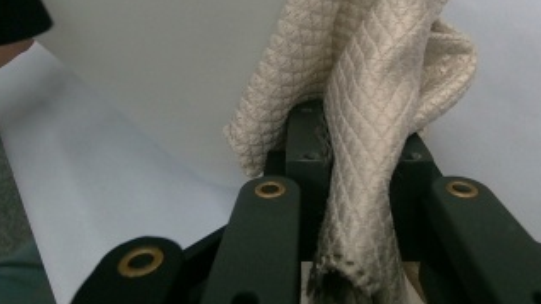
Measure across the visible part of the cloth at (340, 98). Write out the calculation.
Actual size ≈ 4.4 cm
Opposite edges: (254, 74), (428, 123)
Size in the image = √((428 − 254)² + (123 − 74)²) = 181 px
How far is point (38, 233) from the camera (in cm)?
15.3
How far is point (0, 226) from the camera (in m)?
1.04
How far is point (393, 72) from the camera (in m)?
0.08
